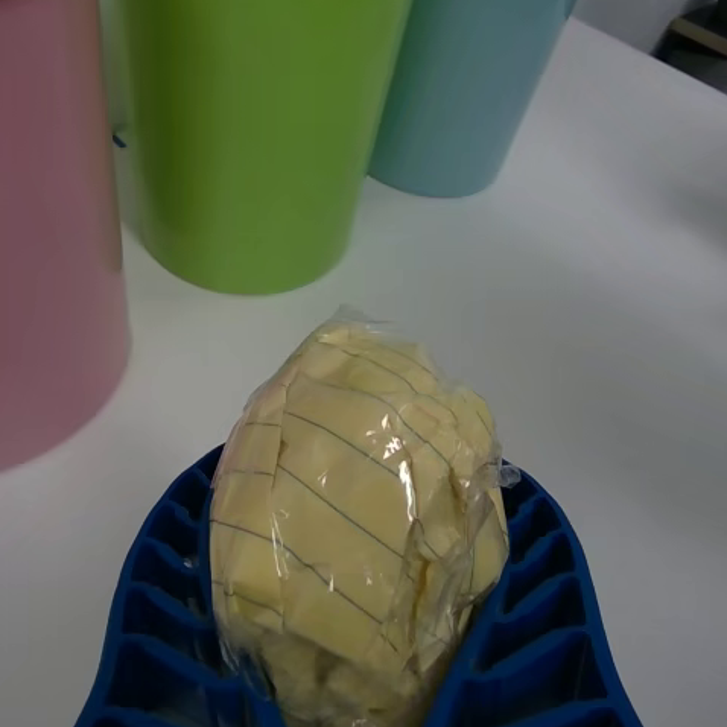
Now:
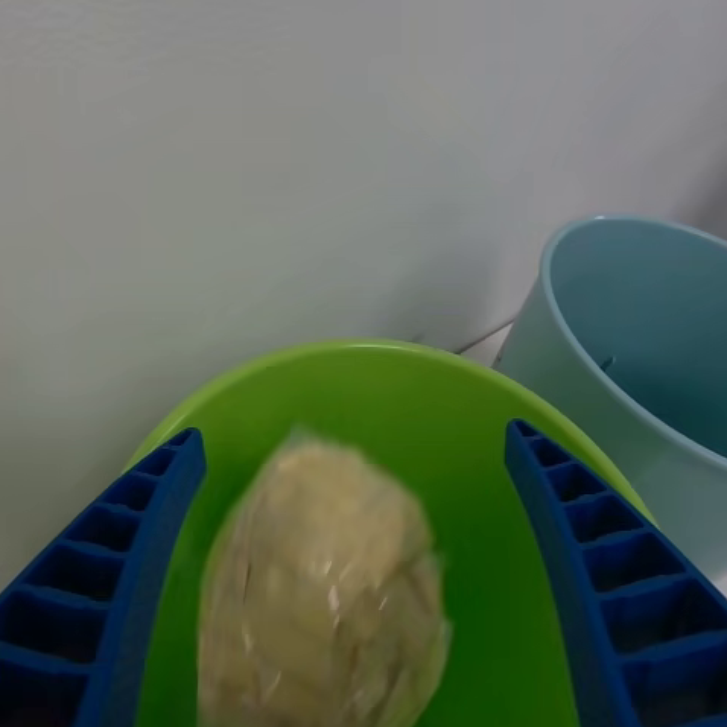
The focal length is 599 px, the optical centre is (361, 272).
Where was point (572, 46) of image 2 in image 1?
out of view
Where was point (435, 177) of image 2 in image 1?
out of view
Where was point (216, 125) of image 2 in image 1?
out of view
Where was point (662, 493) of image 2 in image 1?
out of view
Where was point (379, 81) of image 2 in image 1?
out of view
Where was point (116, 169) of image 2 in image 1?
out of view
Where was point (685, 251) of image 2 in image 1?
out of view
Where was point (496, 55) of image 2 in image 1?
out of view
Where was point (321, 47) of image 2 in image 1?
out of view
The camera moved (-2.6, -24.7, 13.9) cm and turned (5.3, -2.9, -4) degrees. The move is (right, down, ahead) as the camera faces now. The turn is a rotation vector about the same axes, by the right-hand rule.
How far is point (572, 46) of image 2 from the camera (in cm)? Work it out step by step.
Match in image 1: out of view, so can't triangulate
Depth ≈ 36.3 cm
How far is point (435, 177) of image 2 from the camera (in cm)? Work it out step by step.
Match in image 1: out of view, so can't triangulate
Depth ≈ 35.3 cm
